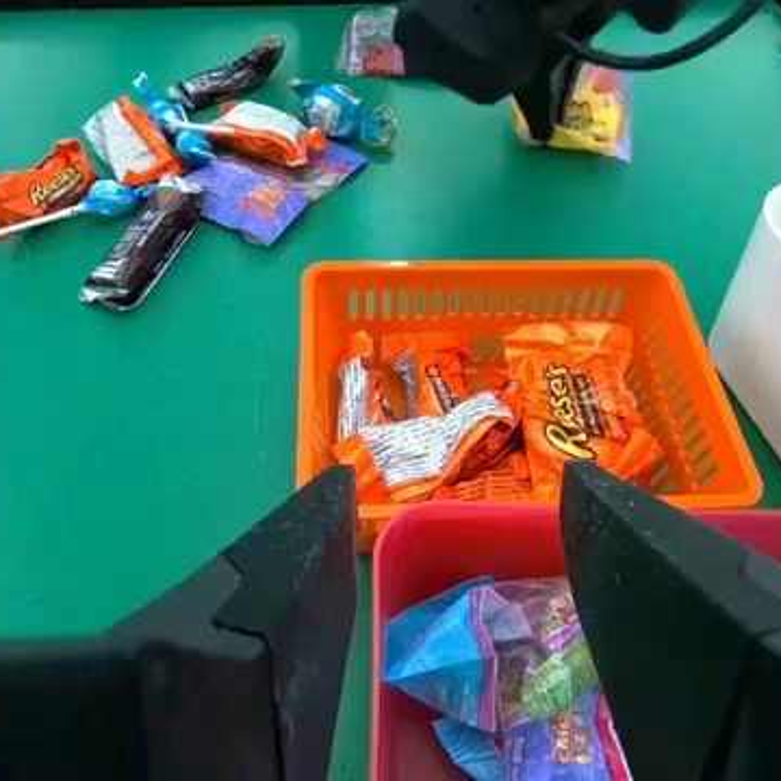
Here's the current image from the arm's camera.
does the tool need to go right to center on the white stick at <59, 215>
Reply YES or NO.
NO

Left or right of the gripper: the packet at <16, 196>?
left

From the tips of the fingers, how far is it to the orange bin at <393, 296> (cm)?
19.2 centimetres

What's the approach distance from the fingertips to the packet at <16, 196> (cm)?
27.4 centimetres

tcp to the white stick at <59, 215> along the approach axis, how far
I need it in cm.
27.8 centimetres

